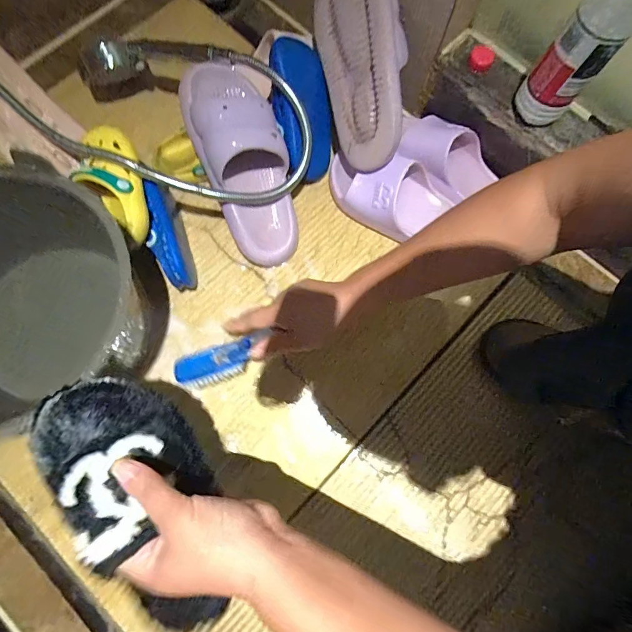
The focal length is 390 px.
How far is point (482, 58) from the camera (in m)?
0.506
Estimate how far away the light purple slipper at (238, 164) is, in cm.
51.8
